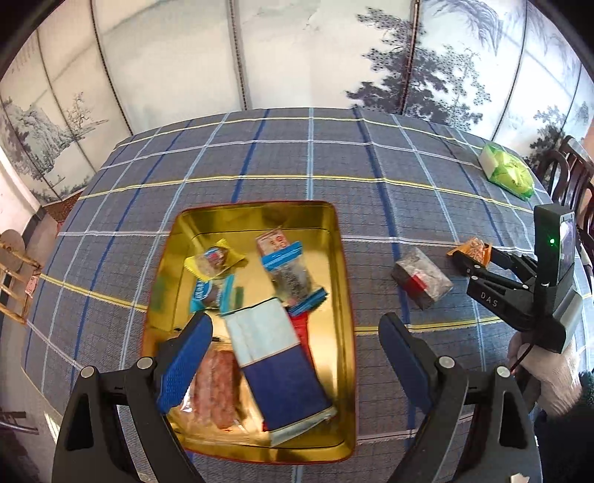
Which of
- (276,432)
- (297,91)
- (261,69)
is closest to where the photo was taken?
(276,432)

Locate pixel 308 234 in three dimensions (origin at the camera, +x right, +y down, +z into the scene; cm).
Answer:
(1.5, -2.1, 26.5)

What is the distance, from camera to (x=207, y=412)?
14.4cm

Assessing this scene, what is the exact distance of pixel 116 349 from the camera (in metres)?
0.19

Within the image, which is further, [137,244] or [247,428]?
[137,244]

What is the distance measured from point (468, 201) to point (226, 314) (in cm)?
39.4

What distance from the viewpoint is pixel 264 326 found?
0.18 m

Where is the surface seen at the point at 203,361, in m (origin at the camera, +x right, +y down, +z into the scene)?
(-0.081, 0.096, 0.174)

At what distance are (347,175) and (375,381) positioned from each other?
10.91 inches

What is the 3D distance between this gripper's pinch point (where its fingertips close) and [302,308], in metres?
0.08

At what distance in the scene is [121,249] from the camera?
26.8cm

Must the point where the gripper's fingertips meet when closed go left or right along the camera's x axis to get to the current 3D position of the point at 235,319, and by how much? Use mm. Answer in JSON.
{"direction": "left", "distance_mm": 51}

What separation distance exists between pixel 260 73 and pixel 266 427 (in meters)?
0.77

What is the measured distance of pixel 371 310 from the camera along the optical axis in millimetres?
215

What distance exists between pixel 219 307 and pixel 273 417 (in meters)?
0.11

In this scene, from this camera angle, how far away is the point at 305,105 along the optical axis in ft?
1.99

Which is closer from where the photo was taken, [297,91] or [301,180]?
[301,180]

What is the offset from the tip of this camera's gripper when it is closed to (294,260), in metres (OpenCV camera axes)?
(-0.001, -0.028, 0.076)

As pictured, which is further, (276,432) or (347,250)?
(347,250)

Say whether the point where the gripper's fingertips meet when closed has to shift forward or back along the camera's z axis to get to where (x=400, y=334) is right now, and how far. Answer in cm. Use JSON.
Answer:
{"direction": "back", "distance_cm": 4.6}

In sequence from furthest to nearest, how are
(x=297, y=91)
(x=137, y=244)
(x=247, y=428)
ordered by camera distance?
(x=297, y=91) > (x=137, y=244) > (x=247, y=428)

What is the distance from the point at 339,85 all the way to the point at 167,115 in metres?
0.59

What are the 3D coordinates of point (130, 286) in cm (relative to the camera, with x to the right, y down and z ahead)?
(-21.3, 4.4, 23.6)

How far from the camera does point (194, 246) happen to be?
0.852 ft

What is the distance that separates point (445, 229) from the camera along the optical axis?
0.874 feet

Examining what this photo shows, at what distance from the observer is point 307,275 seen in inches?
8.05

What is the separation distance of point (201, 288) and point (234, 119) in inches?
16.91
